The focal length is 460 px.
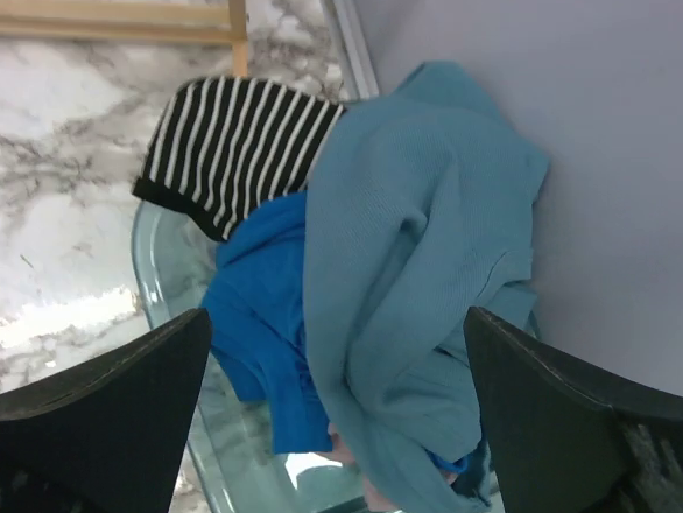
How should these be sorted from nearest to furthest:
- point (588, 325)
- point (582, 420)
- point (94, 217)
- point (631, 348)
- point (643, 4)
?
point (582, 420)
point (643, 4)
point (631, 348)
point (588, 325)
point (94, 217)

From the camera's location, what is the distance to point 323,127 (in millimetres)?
293

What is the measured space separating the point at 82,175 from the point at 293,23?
227mm

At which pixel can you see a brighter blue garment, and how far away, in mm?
(263, 314), 310 mm

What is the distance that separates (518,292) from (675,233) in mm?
88

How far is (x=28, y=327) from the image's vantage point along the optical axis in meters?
0.355

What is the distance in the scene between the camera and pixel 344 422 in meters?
0.250

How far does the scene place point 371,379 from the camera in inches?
9.41

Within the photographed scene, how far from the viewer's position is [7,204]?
364 mm

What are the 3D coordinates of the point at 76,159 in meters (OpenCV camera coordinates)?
(-0.216, -0.079, 0.377)

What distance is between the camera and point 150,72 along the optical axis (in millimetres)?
395

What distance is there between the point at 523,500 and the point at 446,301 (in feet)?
0.466

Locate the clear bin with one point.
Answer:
[164, 290]

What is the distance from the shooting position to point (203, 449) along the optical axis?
0.361 metres

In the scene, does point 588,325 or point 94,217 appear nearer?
point 588,325

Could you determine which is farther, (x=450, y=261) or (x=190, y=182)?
(x=190, y=182)

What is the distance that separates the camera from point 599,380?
0.278 feet

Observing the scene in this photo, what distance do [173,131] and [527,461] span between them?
27.5 centimetres

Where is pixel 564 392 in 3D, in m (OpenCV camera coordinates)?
(0.040, 0.024, 0.079)
